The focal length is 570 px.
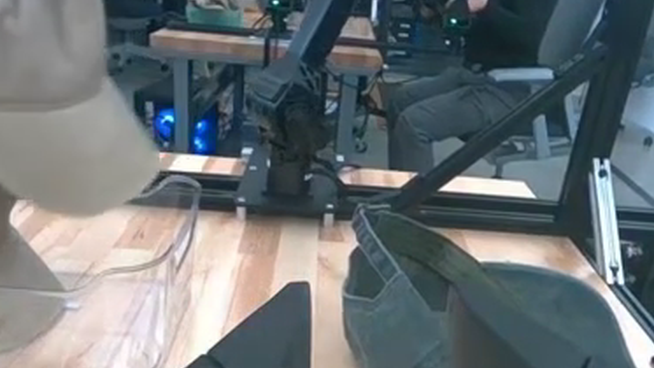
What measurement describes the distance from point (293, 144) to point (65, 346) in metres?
0.344

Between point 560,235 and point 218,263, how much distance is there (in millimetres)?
430

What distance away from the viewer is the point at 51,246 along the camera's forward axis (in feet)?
1.981

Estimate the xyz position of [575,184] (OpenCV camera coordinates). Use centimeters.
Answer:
(30.6, 0.1, 69.4)

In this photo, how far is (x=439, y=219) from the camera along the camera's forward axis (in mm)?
717

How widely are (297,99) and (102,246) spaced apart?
0.270m

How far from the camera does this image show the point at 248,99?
2.204 feet

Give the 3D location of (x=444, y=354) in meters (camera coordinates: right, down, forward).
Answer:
(0.077, 0.112, 0.367)

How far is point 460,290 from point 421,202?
646mm

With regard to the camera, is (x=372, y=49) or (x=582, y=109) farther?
(x=372, y=49)

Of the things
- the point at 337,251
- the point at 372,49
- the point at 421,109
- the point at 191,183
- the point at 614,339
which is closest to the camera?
the point at 614,339

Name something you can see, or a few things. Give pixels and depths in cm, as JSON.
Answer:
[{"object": "bin", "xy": [30, 312], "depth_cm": 40.0}]

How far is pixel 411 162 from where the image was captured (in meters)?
2.435

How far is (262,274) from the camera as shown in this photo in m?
0.584

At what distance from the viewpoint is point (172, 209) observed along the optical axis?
0.711 metres

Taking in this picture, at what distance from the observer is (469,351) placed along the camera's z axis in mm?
91

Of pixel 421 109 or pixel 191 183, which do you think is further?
pixel 421 109

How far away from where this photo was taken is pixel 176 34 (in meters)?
1.943
